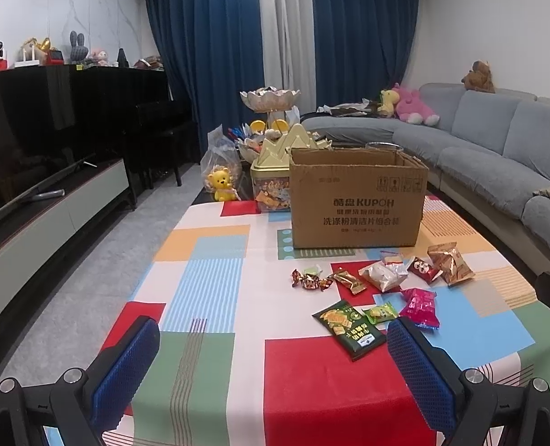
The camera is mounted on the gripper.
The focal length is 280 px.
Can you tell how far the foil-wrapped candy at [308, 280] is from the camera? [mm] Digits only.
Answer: 383
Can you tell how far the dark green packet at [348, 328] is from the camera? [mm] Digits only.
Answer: 302
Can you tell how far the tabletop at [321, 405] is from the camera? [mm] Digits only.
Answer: 226
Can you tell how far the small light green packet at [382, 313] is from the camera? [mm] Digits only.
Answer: 314
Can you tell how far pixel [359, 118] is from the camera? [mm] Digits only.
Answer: 2165
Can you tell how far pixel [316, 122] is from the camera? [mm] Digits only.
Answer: 2128
